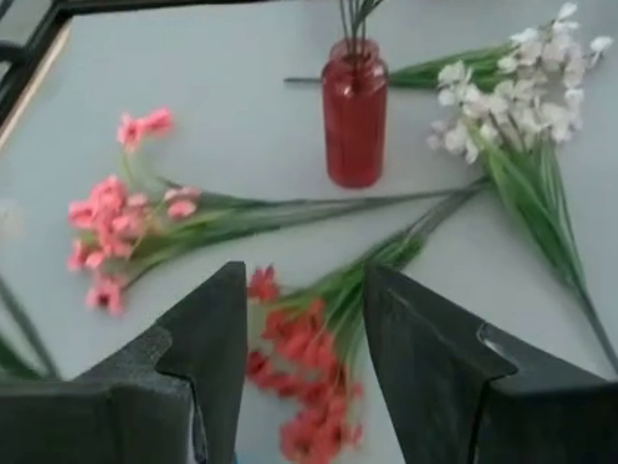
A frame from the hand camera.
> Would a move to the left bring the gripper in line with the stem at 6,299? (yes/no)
Yes.
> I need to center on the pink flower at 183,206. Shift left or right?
Left.
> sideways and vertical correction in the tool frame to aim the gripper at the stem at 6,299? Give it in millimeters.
237 mm left / 169 mm down.
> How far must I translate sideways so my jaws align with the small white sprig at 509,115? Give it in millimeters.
209 mm right.
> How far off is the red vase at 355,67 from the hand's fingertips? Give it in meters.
0.276 m.
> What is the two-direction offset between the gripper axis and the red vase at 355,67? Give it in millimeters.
59 mm right / 30 mm up.
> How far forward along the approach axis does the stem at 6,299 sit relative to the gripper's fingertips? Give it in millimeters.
270 mm.
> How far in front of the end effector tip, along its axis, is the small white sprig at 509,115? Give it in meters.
0.326 m.
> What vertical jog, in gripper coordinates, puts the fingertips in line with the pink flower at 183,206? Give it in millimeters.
98 mm down.
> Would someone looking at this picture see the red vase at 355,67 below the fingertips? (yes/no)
No.
